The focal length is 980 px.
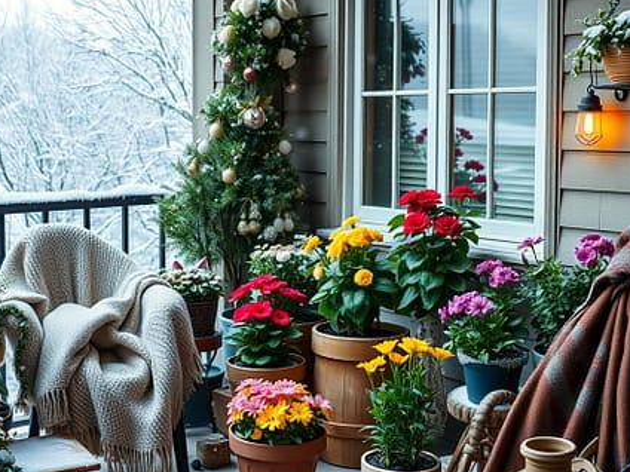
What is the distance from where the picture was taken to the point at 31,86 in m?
6.70

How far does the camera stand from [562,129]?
348 centimetres

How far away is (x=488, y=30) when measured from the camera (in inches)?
152

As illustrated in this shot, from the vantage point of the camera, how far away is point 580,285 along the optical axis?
3160mm

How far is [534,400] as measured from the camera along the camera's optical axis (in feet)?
9.38

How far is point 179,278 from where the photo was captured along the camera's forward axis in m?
3.84

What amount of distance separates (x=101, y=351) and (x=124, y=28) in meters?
4.16

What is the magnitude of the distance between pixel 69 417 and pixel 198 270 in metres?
1.02

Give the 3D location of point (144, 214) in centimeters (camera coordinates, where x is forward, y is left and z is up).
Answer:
(711, 125, 16)

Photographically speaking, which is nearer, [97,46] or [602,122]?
[602,122]

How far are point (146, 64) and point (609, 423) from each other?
200 inches

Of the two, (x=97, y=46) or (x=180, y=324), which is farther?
(x=97, y=46)

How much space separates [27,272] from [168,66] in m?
4.00

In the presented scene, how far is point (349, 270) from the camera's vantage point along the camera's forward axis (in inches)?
142

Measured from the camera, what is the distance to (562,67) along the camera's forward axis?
137 inches

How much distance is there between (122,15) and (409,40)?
3.31 m

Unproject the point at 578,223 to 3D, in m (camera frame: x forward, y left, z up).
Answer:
(3.45, -0.92, 0.04)

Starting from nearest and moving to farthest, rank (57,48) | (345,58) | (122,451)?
(122,451) → (345,58) → (57,48)

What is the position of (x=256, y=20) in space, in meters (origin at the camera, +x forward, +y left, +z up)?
(4.22, 0.25, 0.94)

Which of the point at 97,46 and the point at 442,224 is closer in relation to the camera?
the point at 442,224

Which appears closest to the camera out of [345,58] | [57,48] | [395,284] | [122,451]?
[122,451]

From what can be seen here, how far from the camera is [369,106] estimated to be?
4.36 metres

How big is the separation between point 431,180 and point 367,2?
87cm
